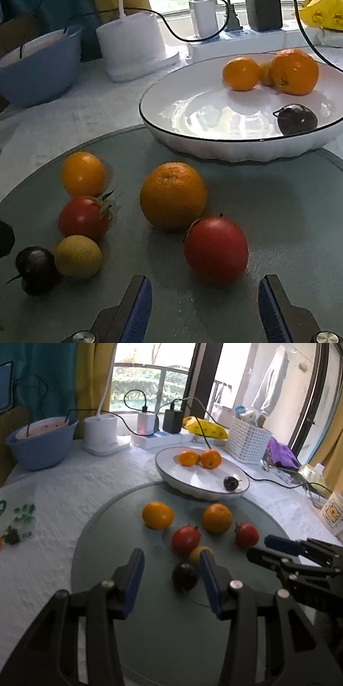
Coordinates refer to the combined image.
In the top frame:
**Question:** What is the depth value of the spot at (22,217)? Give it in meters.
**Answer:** roughly 0.22 meters

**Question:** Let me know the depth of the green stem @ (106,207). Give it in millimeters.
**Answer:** roughly 177 millimeters

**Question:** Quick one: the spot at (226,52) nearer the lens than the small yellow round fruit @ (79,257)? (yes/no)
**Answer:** no

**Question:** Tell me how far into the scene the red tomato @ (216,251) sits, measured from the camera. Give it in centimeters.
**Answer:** roughly 13 centimeters

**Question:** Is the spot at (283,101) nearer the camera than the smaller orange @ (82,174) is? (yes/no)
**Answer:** no

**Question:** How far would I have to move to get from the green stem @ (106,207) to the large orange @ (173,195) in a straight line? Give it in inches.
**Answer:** roughly 2 inches

